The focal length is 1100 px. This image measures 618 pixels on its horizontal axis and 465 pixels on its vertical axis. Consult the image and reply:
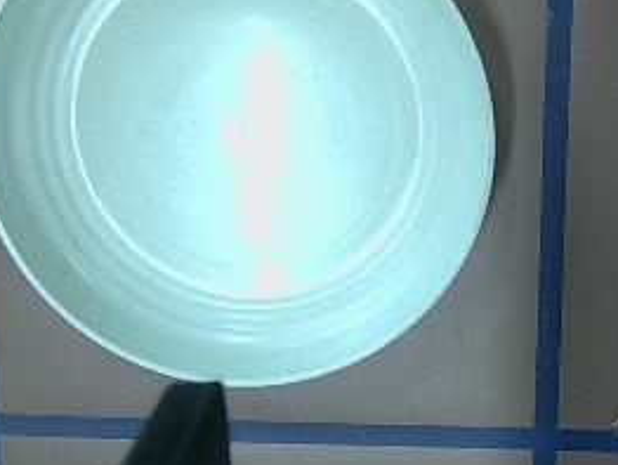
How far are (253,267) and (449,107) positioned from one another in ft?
0.348

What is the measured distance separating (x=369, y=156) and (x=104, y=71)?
109 millimetres

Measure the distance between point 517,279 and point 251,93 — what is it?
13.2 centimetres

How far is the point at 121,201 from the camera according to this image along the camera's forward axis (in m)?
0.462

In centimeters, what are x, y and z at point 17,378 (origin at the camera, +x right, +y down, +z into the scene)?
(-12.3, 6.2, 50.5)

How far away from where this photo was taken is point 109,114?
0.452 meters

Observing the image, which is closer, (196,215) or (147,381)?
(196,215)

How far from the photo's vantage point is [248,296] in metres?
0.465

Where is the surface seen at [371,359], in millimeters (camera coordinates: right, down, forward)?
(27, 54, 473)

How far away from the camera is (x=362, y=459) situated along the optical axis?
48.9 cm

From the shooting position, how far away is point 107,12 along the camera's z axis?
0.437 metres

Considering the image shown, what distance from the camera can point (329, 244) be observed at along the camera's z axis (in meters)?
0.454

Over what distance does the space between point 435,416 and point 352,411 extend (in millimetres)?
35

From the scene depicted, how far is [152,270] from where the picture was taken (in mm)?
468

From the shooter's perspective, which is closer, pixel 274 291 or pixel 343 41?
pixel 343 41

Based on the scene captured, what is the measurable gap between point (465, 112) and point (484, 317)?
9.2cm

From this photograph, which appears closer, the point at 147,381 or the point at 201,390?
the point at 201,390

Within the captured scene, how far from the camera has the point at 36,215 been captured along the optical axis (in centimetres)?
45.9

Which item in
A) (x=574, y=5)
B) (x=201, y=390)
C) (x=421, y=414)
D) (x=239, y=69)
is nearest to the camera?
(x=201, y=390)

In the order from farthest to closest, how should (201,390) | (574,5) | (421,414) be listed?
(421,414) → (574,5) → (201,390)

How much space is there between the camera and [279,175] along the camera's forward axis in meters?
0.449

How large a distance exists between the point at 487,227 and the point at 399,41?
3.36 inches

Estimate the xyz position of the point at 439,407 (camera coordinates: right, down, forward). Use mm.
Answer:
(56, 74, 475)
